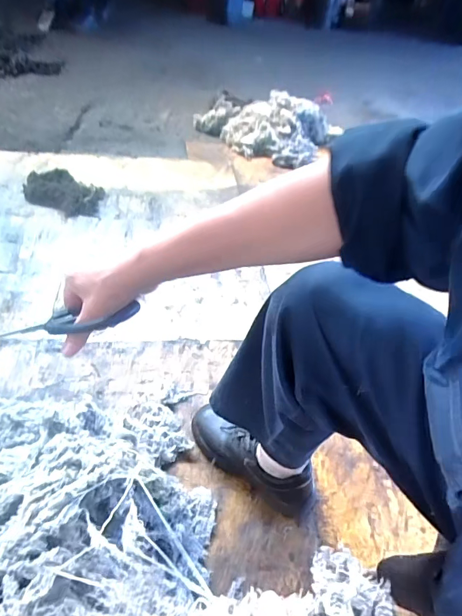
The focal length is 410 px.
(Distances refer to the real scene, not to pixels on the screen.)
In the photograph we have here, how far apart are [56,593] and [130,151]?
66.18 inches

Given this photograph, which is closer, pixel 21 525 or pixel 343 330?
pixel 343 330

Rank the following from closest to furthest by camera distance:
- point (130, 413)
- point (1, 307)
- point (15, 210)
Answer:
1. point (130, 413)
2. point (1, 307)
3. point (15, 210)

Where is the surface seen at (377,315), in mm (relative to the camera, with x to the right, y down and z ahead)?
(144, 7, 400)

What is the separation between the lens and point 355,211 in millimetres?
304

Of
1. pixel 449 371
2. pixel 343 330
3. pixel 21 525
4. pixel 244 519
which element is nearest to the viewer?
pixel 449 371

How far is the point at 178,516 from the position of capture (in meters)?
0.648

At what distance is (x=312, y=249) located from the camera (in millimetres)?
354

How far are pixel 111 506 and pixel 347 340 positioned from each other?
0.392 metres

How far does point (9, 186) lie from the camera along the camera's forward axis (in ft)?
4.672

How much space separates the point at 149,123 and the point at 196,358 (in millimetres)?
1554

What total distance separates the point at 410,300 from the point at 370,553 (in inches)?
20.57

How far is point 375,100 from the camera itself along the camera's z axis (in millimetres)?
2137

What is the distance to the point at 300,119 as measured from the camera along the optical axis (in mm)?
1735

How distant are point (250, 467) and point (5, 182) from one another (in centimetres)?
133.3

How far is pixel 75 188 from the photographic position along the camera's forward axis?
4.458 feet

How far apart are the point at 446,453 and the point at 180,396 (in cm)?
68.1

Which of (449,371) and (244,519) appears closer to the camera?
(449,371)

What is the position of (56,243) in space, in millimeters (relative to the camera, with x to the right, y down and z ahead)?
(-508, -188, 1187)

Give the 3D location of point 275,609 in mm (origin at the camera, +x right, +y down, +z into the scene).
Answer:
(32, 212, 286)

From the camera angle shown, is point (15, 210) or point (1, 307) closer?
point (1, 307)

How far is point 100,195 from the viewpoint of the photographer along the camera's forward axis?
1402 mm

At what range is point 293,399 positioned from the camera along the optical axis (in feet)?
1.490
